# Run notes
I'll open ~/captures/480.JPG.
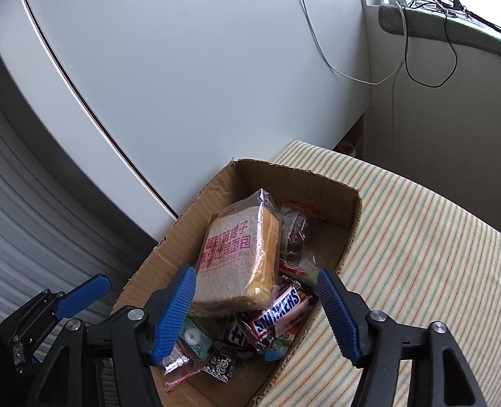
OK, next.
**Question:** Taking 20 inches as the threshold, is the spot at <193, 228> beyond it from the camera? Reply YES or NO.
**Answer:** NO

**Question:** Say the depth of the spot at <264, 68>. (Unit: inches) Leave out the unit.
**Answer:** 10.6

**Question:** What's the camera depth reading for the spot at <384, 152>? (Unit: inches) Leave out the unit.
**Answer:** 25.0

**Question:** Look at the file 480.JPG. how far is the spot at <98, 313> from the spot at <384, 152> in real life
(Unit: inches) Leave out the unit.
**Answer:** 35.2

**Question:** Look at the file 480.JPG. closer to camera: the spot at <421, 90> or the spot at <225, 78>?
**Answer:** spot at <225, 78>

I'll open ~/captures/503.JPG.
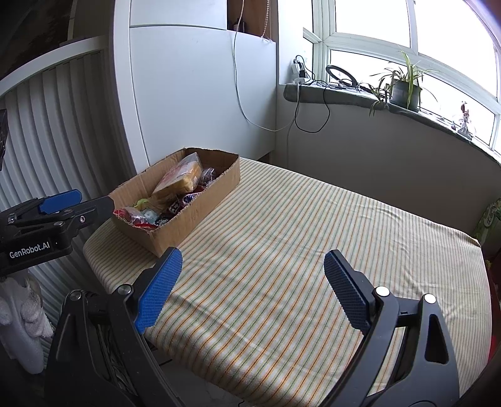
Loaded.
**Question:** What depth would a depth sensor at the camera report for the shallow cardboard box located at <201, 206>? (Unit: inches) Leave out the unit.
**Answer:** 11.7

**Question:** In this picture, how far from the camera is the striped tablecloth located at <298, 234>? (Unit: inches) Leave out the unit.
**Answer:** 11.6

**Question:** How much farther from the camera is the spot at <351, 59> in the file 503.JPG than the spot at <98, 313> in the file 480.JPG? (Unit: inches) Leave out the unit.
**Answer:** 24.2

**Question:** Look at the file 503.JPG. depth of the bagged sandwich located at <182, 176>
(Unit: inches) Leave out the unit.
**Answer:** 12.5

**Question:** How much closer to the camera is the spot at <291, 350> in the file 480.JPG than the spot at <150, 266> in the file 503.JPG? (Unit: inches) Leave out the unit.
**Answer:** 4.2

